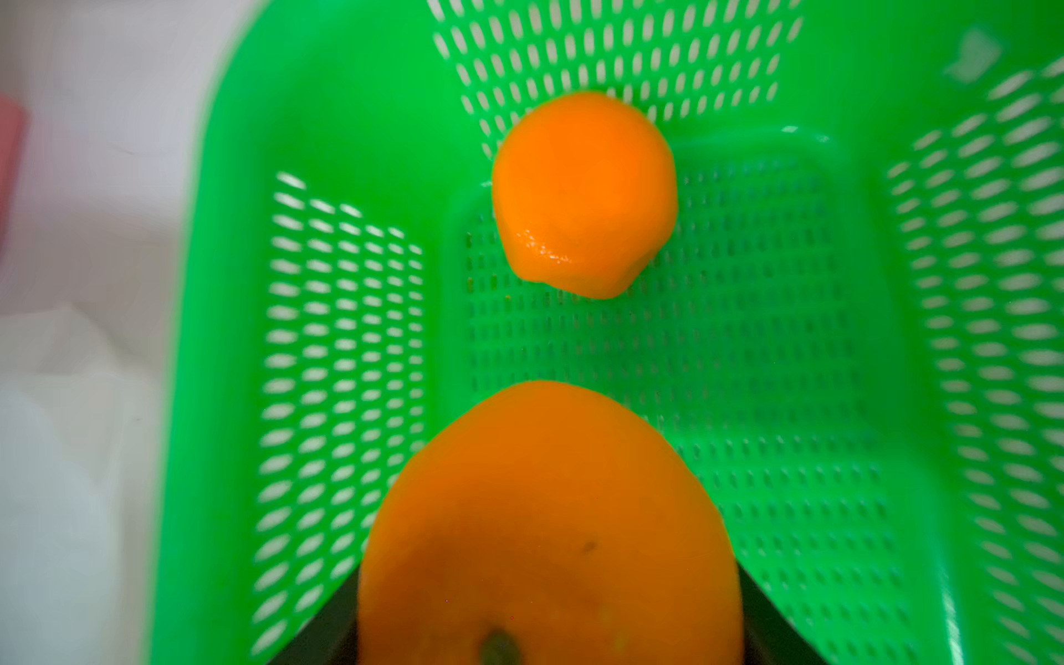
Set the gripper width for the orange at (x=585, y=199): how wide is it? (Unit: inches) Approximately 2.8 inches.
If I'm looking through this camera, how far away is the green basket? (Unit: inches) Approximately 6.2 inches.
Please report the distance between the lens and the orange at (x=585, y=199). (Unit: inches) Approximately 5.3 inches.
